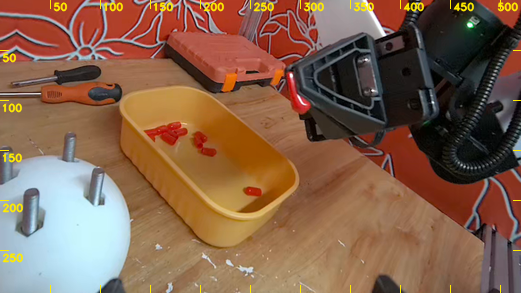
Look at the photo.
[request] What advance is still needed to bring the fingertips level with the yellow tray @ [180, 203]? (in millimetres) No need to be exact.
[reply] 217 mm
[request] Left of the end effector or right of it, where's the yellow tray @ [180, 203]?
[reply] Left
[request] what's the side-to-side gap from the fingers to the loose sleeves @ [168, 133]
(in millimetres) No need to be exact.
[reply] 121 mm left
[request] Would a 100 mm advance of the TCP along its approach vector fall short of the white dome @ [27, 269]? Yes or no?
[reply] No
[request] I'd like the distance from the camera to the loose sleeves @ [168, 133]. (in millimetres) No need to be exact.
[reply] 491 mm
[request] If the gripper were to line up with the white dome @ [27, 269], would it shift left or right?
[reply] Left
